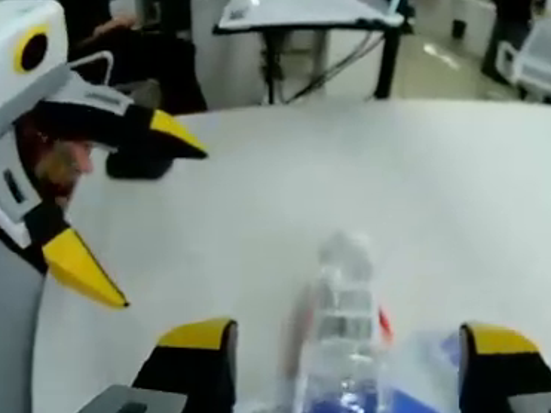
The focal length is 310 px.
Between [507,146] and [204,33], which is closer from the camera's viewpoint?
[507,146]

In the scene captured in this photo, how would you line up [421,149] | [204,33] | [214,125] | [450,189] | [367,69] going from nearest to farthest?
[450,189] < [421,149] < [214,125] < [204,33] < [367,69]

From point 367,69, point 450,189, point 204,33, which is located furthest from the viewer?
point 367,69

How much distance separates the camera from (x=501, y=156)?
1.218ft

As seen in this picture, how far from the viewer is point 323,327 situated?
0.17 metres

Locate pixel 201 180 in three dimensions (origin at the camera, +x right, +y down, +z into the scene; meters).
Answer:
(-0.084, -0.028, 0.349)

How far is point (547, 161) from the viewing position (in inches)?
14.33

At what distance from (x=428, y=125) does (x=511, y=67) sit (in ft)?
6.76

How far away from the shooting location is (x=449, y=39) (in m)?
3.43

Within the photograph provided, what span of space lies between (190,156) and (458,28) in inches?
182.42

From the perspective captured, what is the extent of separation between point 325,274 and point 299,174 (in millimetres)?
132

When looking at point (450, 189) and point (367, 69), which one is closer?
point (450, 189)

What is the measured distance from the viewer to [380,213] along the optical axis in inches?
12.01

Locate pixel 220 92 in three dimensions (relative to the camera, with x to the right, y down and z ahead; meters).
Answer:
(-0.326, -0.621, 1.667)

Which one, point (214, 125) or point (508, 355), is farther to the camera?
point (214, 125)

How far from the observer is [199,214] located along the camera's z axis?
12.33 inches

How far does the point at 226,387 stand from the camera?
0.268ft

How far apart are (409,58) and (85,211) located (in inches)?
130.36

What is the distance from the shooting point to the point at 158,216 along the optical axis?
1.026 ft

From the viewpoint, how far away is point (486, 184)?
329mm

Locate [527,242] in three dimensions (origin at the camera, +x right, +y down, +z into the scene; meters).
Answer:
(0.269, 0.045, 0.260)

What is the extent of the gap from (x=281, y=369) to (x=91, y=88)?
24.0 cm
